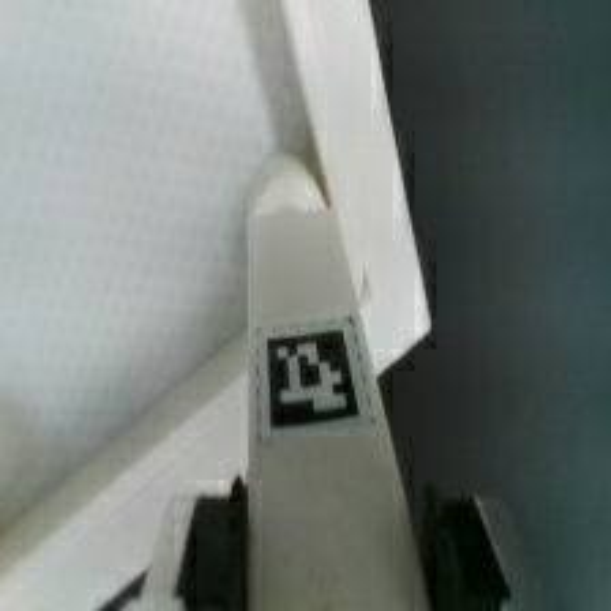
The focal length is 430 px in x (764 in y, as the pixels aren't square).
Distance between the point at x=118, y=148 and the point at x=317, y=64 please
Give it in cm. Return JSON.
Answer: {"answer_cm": 8.6}
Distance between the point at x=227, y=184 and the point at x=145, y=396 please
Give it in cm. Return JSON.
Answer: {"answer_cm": 6.9}
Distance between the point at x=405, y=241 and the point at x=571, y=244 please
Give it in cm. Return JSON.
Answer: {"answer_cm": 10.3}
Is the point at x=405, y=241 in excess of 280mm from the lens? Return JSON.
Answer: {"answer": false}
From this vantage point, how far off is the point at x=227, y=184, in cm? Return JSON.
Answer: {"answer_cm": 18.8}
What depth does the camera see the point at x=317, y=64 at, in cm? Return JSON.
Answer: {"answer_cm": 15.7}
